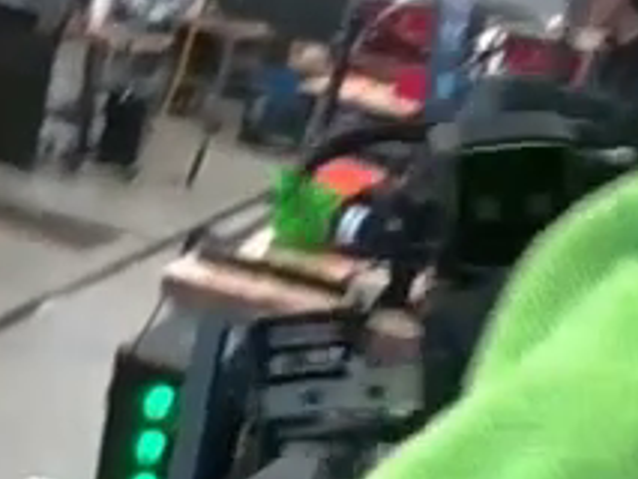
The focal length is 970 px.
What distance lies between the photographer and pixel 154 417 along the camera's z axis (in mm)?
2323

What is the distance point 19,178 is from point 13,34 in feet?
2.609

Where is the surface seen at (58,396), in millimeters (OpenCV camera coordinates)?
(-844, 522, 3260)

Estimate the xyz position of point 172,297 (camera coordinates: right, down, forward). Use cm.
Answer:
(-26.2, 11.0, 181.0)

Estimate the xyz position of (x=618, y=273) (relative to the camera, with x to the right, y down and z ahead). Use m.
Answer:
(0.067, 0.008, 0.211)

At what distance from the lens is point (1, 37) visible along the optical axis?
5734 mm

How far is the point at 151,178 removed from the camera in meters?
6.148

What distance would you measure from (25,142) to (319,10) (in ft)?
6.065

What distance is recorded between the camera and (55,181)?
5950 mm

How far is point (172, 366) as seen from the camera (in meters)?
2.288

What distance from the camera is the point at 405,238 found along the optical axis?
1.858 metres

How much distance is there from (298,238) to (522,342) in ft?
6.466

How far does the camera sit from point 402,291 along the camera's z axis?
1.915 metres

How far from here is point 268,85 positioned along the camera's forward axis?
5.785m

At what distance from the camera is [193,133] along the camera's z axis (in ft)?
19.475

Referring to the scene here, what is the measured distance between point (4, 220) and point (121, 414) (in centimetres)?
295.3

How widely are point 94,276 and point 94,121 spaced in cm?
169.7
